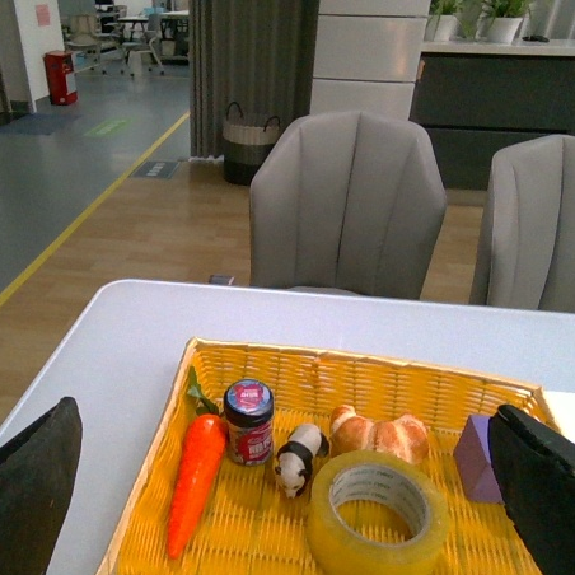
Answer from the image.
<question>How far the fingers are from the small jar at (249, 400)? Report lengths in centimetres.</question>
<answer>~37.1 cm.</answer>
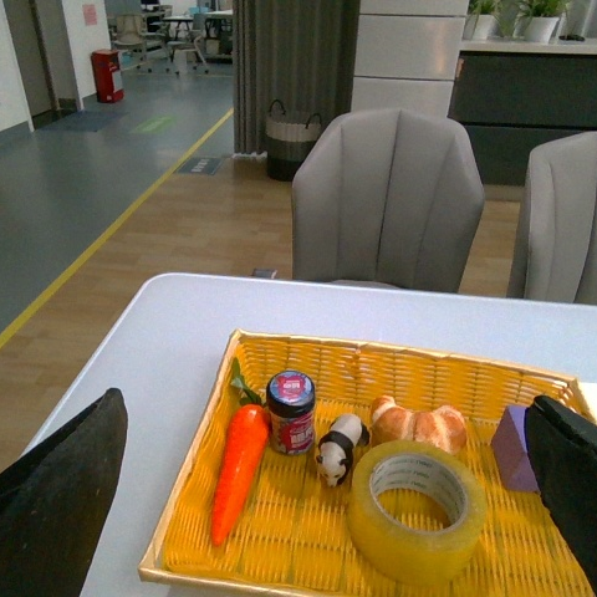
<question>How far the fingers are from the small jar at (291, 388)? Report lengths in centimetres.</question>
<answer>~37.6 cm.</answer>
